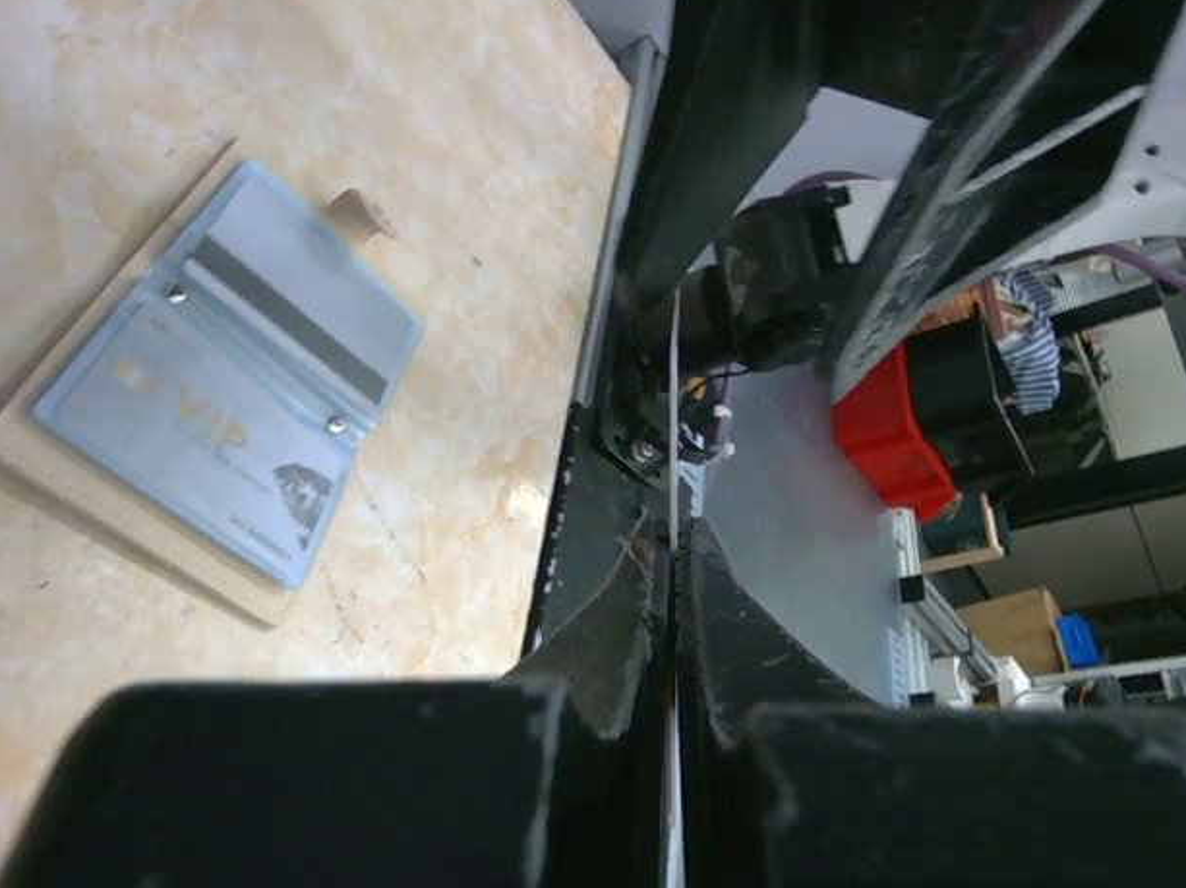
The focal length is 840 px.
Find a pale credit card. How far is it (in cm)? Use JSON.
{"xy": [155, 403], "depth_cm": 25.6}
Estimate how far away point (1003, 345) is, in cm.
88.7
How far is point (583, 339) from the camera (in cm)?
49.5
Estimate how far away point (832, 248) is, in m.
0.45
